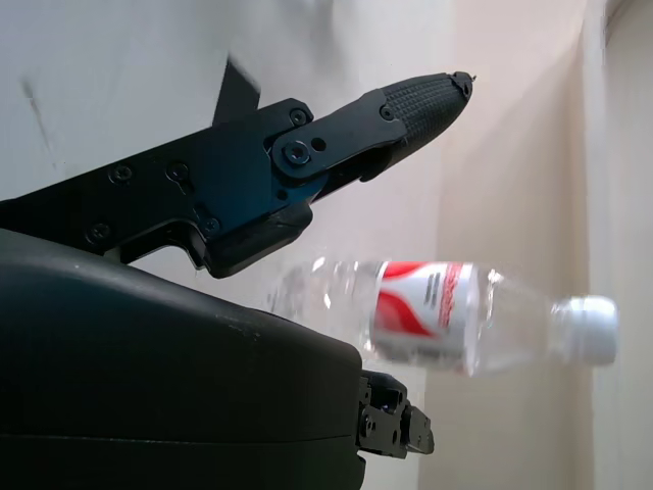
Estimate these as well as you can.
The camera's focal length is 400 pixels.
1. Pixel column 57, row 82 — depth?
Approximately 0.122 meters.
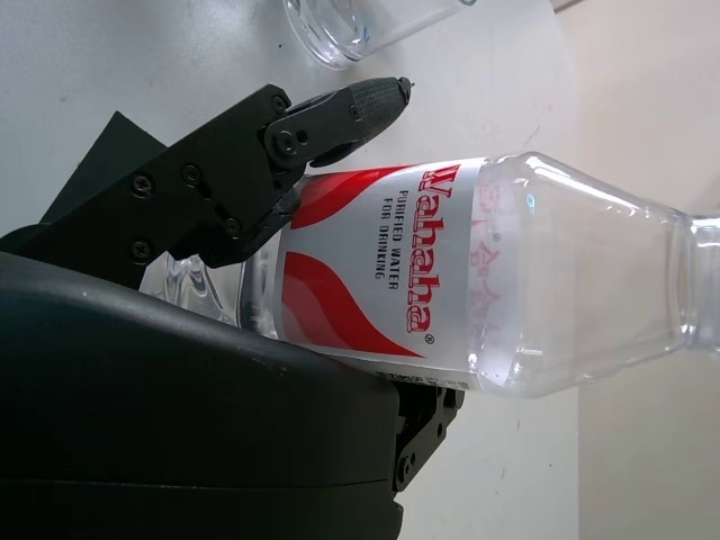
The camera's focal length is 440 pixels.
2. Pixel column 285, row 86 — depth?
Approximately 0.233 meters.
